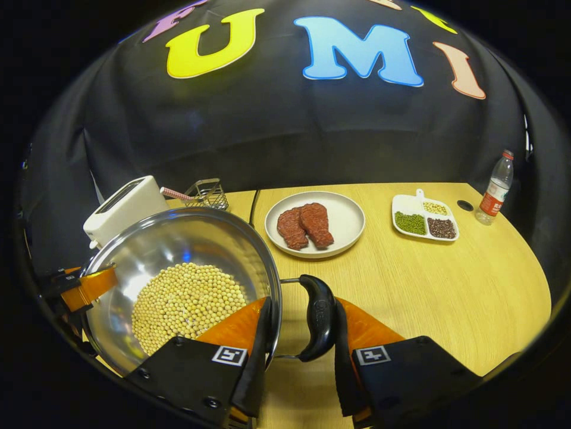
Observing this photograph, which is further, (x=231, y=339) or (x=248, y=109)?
(x=248, y=109)

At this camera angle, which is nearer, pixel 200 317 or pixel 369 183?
pixel 200 317

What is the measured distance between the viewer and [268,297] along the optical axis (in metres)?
0.133

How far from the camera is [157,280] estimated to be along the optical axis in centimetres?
20.6

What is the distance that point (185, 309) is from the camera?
17.2cm

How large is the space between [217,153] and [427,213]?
23.84 inches

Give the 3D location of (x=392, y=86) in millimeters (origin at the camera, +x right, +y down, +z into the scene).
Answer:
(282, -408, 349)

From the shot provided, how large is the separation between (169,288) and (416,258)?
402 millimetres

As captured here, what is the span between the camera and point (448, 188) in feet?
1.504

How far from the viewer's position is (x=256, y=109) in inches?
17.41

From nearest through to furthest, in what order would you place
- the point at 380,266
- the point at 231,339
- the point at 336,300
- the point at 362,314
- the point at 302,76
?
1. the point at 231,339
2. the point at 362,314
3. the point at 336,300
4. the point at 380,266
5. the point at 302,76

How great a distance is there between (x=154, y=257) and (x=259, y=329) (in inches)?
8.57

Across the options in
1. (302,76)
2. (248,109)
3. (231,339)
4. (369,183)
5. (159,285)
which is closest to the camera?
(231,339)

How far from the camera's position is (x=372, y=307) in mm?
230

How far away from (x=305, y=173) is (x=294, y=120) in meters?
0.182

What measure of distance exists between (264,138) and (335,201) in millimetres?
280

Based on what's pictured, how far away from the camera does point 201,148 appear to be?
0.528m

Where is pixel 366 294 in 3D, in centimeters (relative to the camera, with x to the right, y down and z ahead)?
(12.2, 14.0, 25.1)

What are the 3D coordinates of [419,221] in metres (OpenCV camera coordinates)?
(0.291, 0.015, 0.344)

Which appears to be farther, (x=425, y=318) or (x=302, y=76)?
(x=302, y=76)

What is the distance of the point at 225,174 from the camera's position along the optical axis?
1.910 feet

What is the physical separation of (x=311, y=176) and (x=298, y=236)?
0.891 ft

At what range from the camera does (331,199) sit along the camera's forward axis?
1.485 ft
